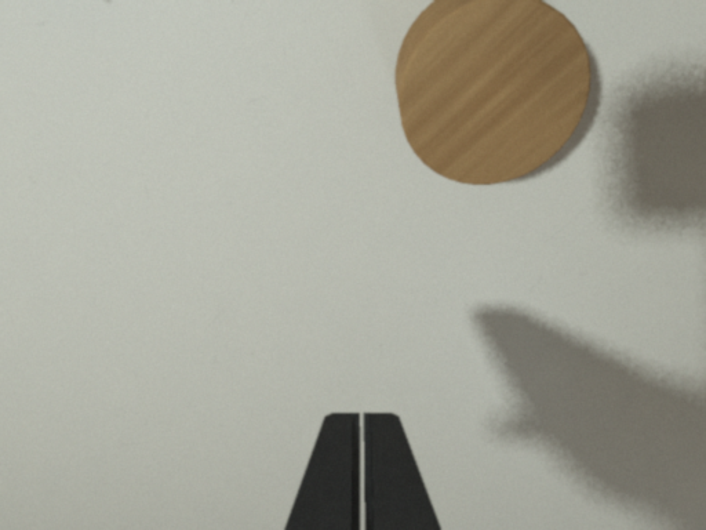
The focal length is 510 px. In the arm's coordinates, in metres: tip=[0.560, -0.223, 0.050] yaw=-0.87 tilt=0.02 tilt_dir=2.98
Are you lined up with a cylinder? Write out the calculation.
Cylinder: pixel (490, 87)
Going straight down, the gripper lands at: (364, 193)
Offset right in the image ≈ 0.040 m
Offset up in the image ≈ 0.054 m
Image right, in the arm's axes = (cos(yaw), sin(yaw)) = (cos(-0.87), sin(-0.87)) = (0.645, -0.764)
Image up, in the arm's axes = (-sin(yaw), cos(yaw)) = (0.764, 0.645)
Move = offset right × image right + offset up × image up = 0.040 × (0.645, -0.764) + 0.054 × (0.764, 0.645) = (0.067, 0.004) m
Target = tip + move = (0.560, -0.223) + (0.067, 0.004) = (0.627, -0.219) m
Length of the move = √(0.067² + 0.004²) = 0.067 m
Lined up (within 0.02 m)? 0.067 ≥ 0.02, so no
